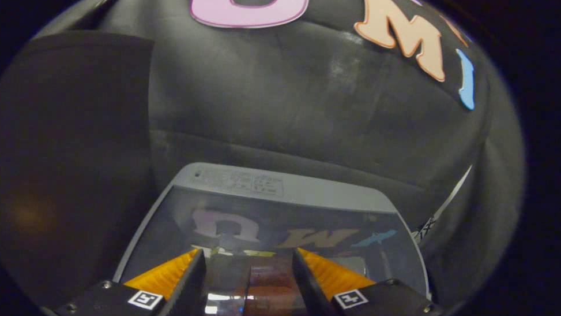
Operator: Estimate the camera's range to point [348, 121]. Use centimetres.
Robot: Maybe 30.7 centimetres.
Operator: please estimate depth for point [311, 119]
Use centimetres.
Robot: 30.3 centimetres or so.
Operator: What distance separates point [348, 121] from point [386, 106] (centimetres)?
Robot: Roughly 8.4 centimetres.
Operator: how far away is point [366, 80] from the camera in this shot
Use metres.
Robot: 0.271 metres from the camera.
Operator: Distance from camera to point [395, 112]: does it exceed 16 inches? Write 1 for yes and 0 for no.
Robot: 0
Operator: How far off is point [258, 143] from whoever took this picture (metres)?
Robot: 0.318 metres from the camera.
